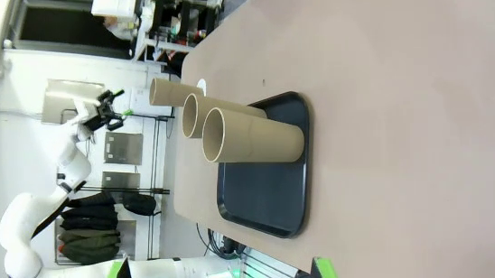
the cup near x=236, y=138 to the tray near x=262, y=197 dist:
21cm
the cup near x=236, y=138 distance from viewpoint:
48cm
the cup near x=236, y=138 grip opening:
7cm
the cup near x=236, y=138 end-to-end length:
17cm
